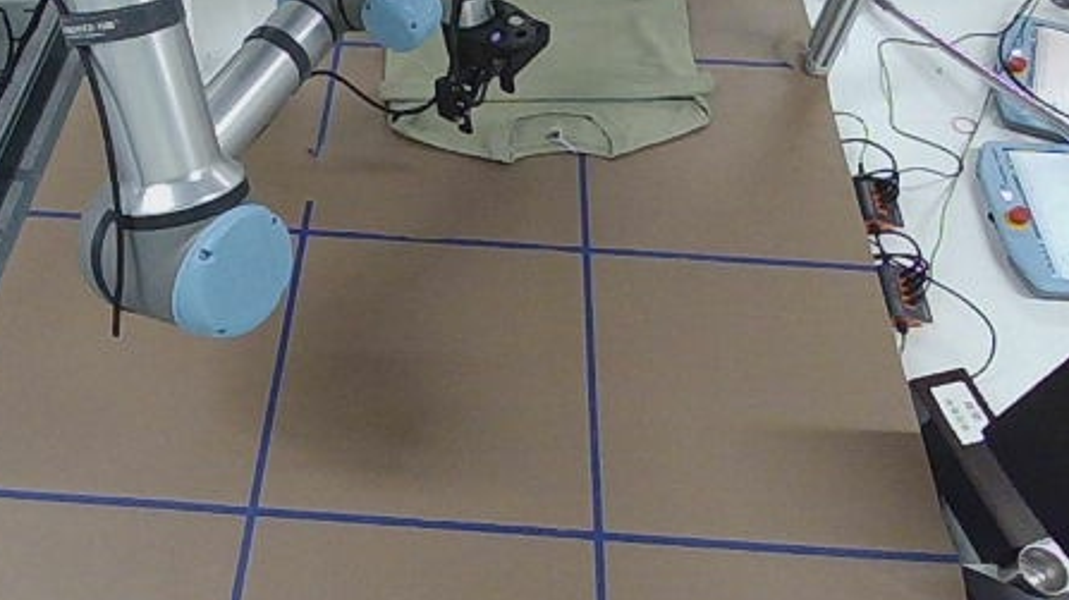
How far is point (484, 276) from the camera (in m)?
1.206
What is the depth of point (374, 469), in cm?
104.9
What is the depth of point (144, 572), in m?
0.981
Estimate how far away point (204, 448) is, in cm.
106.2
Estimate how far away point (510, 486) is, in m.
1.038
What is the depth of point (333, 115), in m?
1.385
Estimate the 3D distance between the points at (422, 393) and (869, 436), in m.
0.546
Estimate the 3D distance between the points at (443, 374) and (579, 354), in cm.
17.8
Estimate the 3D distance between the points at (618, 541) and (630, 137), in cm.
62.4
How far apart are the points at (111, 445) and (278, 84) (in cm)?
48.1
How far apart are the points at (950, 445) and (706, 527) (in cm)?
35.7
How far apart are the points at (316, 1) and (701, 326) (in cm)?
64.1
